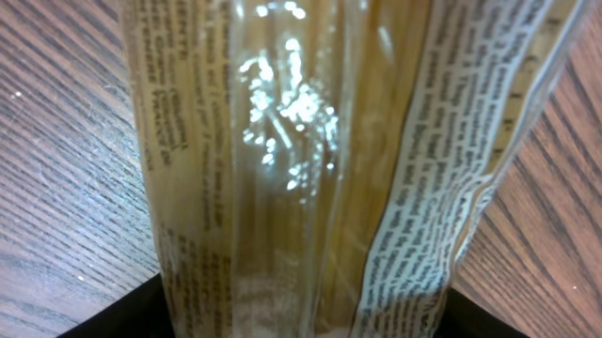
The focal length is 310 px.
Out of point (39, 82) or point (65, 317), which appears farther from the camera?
point (65, 317)

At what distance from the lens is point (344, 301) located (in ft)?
0.225

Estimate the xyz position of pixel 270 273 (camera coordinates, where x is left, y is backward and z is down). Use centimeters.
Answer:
(0.6, -7.0, 2.4)

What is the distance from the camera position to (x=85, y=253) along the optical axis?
0.096 meters

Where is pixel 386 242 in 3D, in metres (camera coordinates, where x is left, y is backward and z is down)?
(-0.019, -0.065, 0.016)

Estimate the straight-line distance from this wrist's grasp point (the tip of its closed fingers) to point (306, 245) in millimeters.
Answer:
30

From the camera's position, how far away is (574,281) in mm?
103

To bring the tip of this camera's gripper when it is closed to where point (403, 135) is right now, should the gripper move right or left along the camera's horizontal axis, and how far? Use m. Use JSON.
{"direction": "right", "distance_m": 0.023}

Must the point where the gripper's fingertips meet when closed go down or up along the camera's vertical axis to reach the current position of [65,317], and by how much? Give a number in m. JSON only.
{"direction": "down", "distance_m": 0.019}

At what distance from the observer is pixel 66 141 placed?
0.261 ft

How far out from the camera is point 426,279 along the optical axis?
0.222ft

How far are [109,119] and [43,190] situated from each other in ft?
0.104

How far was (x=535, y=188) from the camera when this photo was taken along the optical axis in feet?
0.285

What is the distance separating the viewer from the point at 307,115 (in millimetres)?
66

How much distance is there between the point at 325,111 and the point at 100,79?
0.180 feet

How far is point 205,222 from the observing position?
0.066 metres

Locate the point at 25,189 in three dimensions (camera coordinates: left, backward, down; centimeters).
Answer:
(7.7, -8.6, 0.6)

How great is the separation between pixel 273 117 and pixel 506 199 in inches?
2.88

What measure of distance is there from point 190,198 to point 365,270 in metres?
0.041

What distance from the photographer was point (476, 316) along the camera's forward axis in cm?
6.1

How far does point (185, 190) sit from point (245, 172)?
0.53 inches

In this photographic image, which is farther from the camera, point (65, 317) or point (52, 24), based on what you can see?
point (65, 317)

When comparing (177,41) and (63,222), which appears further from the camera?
(63,222)

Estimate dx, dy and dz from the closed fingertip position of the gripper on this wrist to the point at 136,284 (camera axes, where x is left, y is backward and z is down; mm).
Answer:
(54, -7, 4)

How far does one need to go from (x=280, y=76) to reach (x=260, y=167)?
20mm
